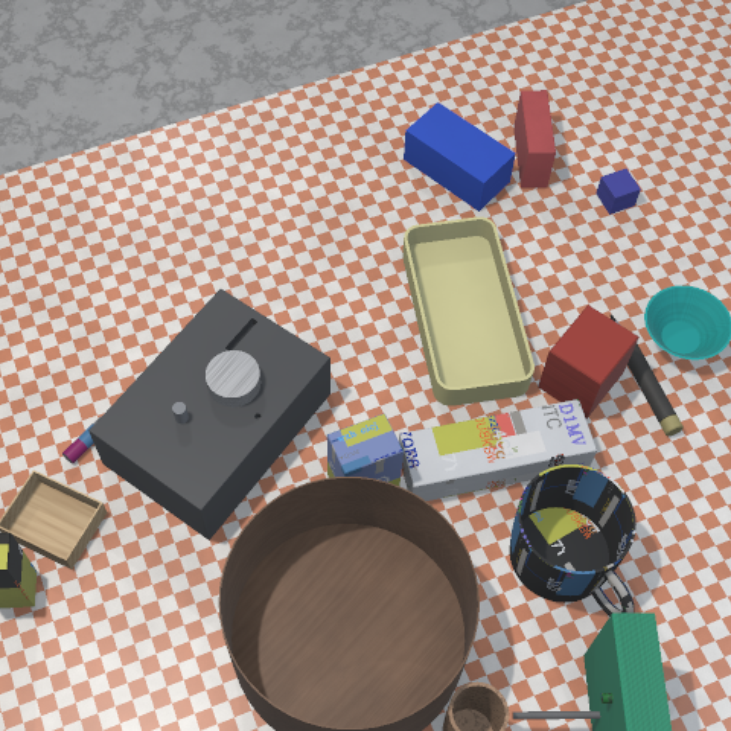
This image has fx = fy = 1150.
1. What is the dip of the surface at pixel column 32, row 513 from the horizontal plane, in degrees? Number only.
0
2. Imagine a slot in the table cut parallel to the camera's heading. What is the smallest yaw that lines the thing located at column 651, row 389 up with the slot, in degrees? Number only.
22
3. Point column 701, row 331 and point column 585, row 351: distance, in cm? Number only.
15.8
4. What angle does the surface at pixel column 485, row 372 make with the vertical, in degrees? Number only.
90
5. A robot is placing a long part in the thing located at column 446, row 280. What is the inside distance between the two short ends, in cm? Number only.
18.7
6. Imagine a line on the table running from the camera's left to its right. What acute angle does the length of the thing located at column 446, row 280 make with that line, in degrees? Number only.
80
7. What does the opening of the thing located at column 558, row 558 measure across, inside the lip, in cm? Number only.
9.3
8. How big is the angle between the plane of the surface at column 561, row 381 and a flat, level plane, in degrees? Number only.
90
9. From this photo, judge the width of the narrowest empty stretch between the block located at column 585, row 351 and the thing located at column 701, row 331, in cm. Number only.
3.0
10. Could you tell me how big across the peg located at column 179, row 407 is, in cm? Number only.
1.2
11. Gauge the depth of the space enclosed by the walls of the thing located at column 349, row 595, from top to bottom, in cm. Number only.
10.0
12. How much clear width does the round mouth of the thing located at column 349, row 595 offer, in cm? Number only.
20.2
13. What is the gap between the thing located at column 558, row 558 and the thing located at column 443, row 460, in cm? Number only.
2.6
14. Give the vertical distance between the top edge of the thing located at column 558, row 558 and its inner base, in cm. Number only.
8.2
